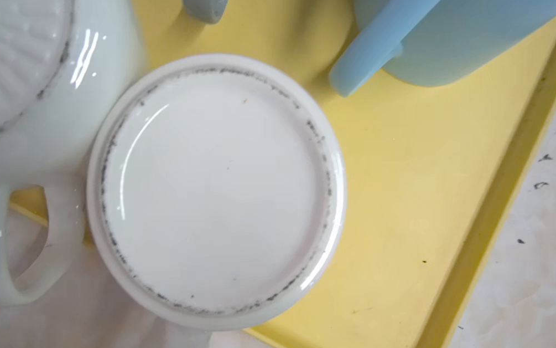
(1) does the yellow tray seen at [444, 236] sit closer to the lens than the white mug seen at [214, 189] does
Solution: no
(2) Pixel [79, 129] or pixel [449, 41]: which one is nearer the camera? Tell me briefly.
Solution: Pixel [79, 129] is closest.
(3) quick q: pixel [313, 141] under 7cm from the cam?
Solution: no
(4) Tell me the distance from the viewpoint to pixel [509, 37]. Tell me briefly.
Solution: Roughly 15.9cm.
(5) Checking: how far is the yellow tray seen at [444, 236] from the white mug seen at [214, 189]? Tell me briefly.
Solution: They're about 14.3cm apart.
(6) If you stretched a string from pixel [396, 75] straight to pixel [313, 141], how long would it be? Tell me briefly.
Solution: They're about 10.8cm apart.
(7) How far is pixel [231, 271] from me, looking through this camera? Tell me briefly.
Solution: Around 11.1cm.
